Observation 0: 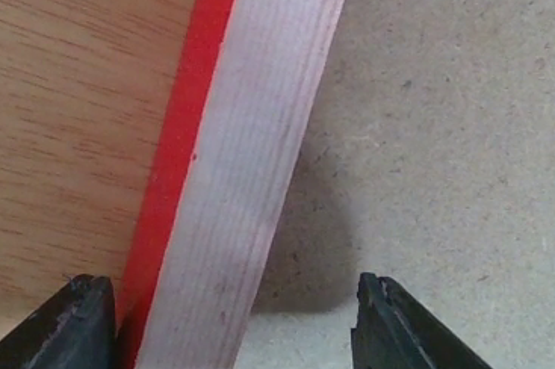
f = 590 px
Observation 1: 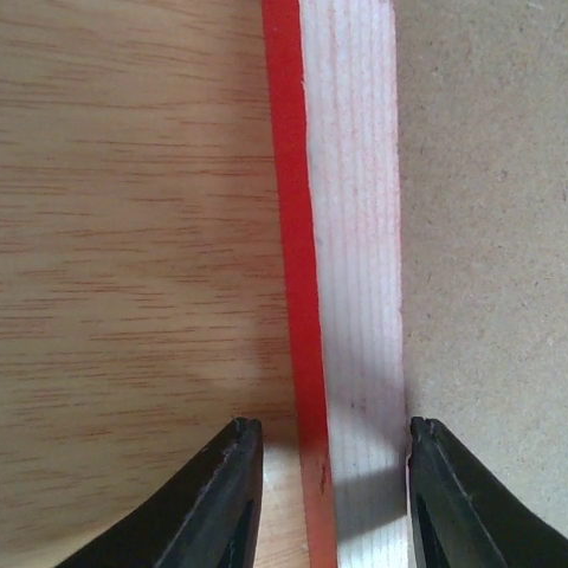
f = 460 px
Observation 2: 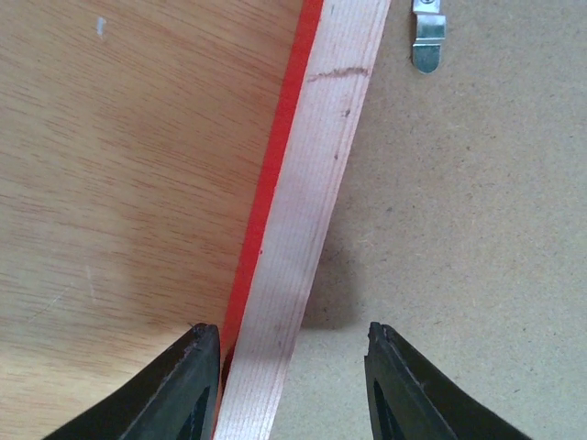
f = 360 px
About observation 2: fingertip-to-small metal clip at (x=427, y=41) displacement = 4 centimetres right / 7 centimetres up / 5 centimetres forward
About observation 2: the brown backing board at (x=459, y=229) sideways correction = 6 centimetres right
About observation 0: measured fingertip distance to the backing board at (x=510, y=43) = 7 centimetres
